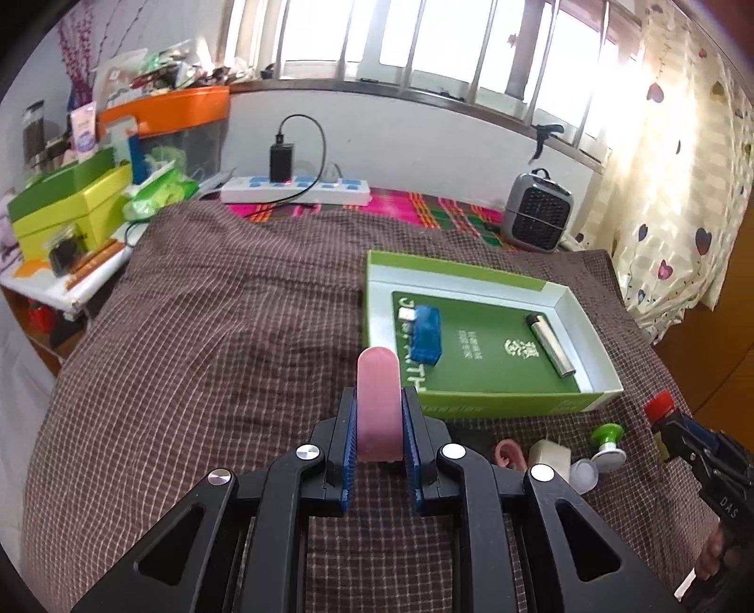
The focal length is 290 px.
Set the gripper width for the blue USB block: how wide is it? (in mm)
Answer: 24
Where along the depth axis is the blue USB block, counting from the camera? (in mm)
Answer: 212
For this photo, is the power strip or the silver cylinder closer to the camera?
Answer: silver cylinder
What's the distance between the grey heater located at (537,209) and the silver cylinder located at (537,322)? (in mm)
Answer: 243
